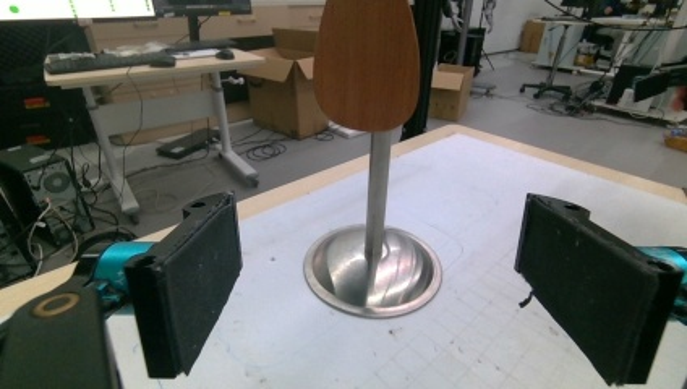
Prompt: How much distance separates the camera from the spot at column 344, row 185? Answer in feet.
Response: 1.8

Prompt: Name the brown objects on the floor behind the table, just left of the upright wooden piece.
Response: They are cardboard boxes.

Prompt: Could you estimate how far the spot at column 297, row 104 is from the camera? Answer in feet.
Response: 7.8

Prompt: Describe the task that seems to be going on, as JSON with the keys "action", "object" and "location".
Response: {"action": "grasp or place", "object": "upright tool with a wooden top and metal shaft", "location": "round shiny metal dish on the white table"}

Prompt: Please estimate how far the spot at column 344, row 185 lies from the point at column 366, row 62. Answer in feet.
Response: 1.1

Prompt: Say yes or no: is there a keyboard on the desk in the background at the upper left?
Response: Yes, there is a keyboard on that desk.

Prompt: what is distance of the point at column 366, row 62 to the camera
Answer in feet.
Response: 0.8

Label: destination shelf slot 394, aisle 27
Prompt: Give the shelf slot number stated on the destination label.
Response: The shelf slot number is 394.

